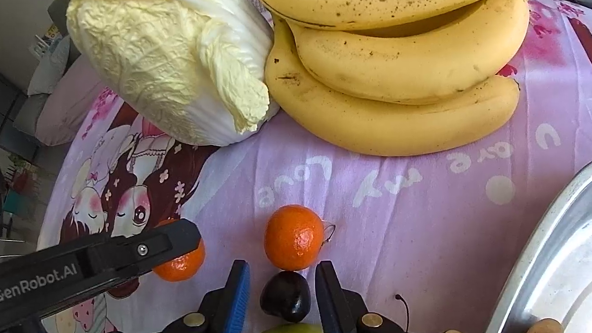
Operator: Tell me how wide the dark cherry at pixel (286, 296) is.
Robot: About 2.8 cm.
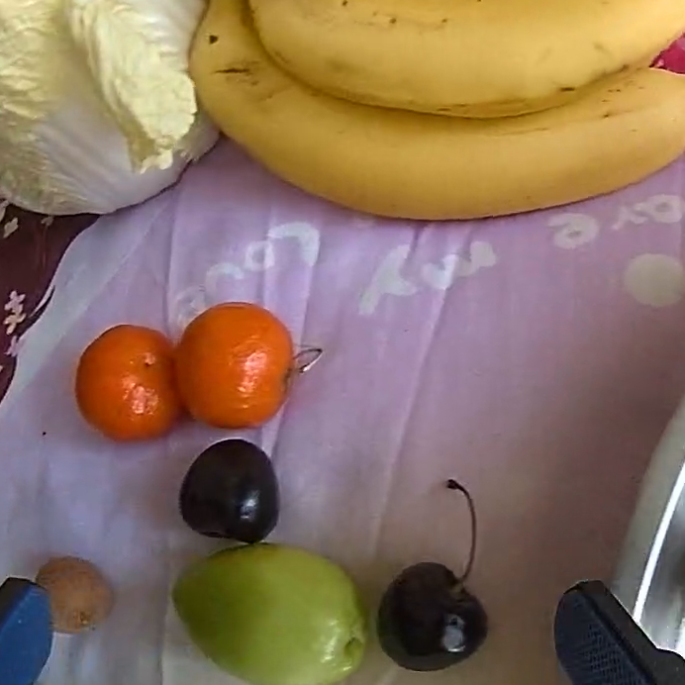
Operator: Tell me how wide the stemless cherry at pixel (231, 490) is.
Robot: About 2.8 cm.
